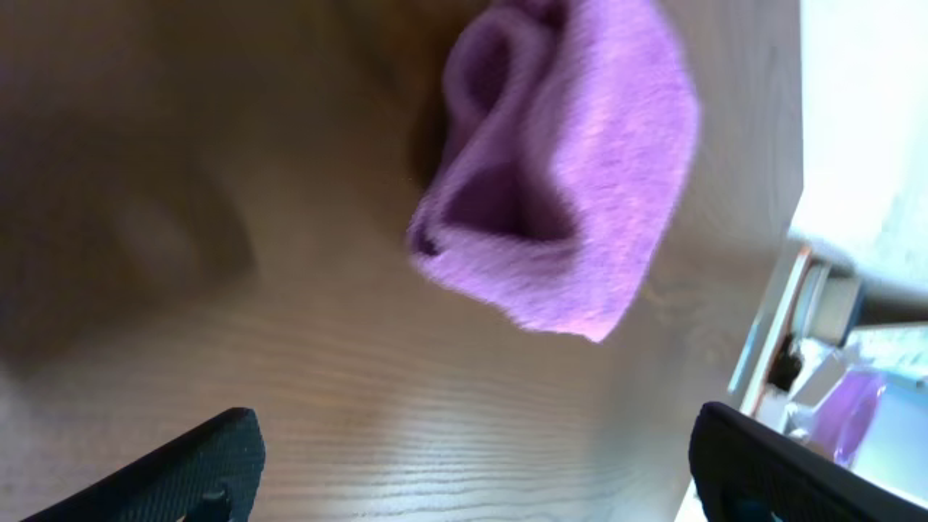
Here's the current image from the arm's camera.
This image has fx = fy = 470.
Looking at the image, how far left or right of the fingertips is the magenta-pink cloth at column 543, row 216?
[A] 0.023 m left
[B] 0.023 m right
B
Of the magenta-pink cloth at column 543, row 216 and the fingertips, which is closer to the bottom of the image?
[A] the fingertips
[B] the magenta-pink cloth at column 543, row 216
A
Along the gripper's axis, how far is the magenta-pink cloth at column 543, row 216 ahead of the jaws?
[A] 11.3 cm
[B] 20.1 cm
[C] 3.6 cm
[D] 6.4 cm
D
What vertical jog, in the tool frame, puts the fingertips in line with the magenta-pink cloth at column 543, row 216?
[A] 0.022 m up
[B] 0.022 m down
A
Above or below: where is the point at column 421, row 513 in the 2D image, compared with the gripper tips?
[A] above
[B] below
B
